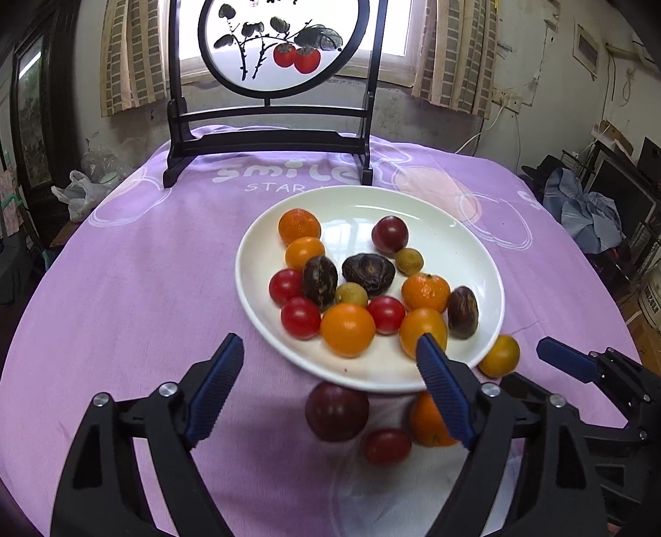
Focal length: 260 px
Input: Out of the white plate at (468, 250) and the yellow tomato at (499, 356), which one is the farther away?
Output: The white plate
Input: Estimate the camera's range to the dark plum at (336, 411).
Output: 13.3 cm
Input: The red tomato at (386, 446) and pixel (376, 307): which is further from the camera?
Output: Pixel (376, 307)
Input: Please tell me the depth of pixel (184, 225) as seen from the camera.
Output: 28.0 cm
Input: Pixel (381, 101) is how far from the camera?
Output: 87.3 cm
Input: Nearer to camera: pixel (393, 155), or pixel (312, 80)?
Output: Pixel (312, 80)
